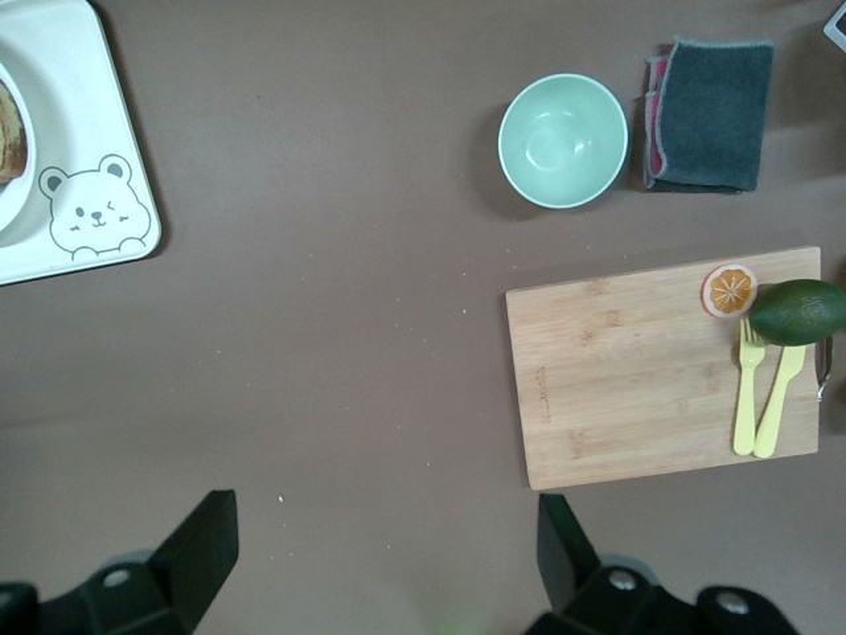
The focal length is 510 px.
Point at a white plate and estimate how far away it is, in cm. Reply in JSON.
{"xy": [16, 192], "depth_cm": 54.8}
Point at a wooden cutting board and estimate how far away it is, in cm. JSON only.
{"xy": [627, 371], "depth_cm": 56.0}
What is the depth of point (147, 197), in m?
0.54
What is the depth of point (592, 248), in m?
0.55
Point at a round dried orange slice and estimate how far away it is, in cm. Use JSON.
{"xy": [730, 290], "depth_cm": 53.2}
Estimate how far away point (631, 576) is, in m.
0.10
